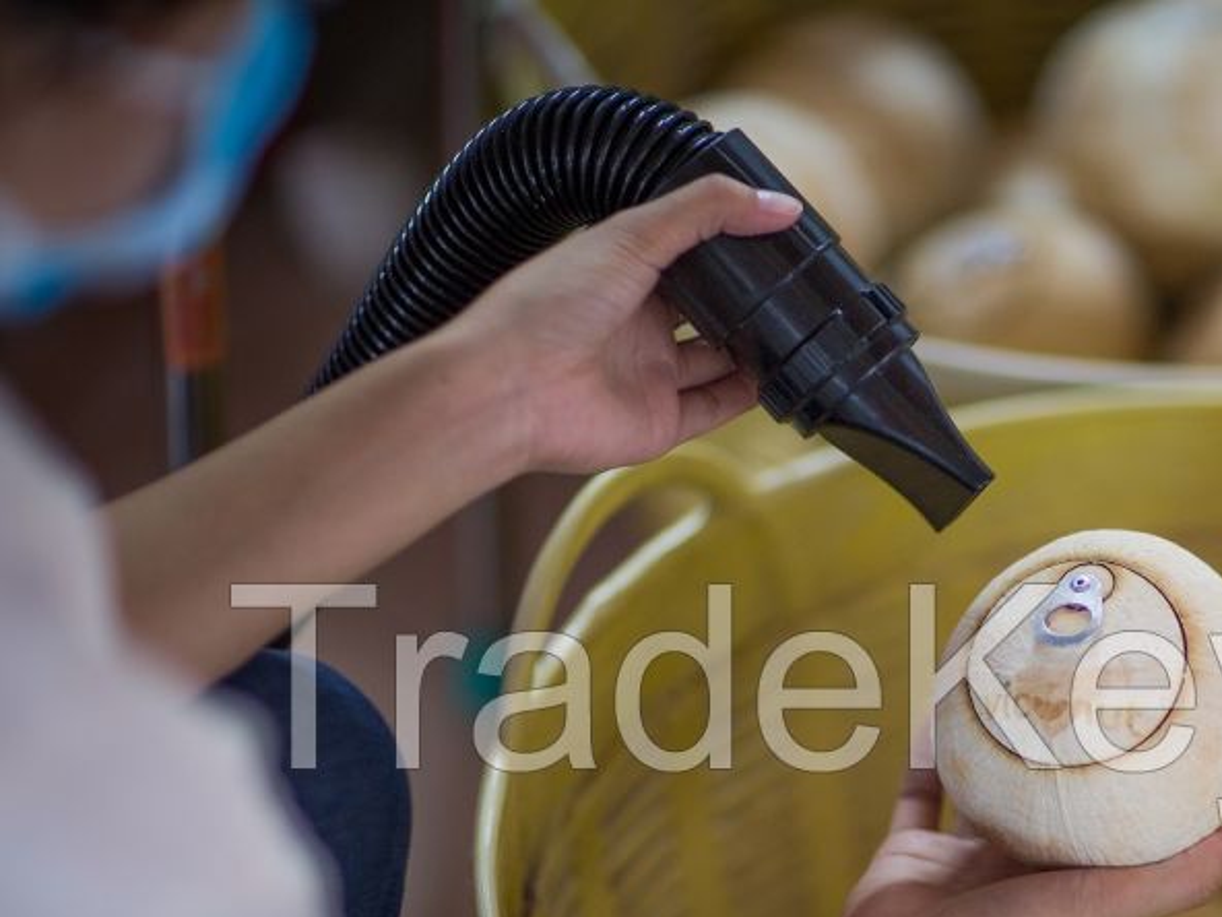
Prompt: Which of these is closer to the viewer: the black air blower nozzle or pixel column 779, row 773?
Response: The black air blower nozzle.

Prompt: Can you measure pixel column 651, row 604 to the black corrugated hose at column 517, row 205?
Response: About 15.4 cm.

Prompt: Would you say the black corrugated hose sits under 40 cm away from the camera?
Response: Nope.

